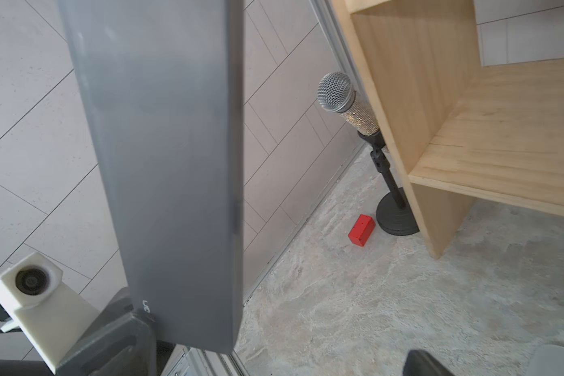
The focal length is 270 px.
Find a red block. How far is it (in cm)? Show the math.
Position in the image: (364, 225)
Opposite edges: (354, 243), (370, 216)
Size in pixels = √((370 - 354)² + (243 - 216)²) = 31 px
Real size ≈ 6.5 cm
Distance = focal length × real size / size in pixels = 270 × 6.5 / 31 = 56.6 cm
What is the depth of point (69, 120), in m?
0.487
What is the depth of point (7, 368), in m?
0.248
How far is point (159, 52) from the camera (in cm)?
10.7
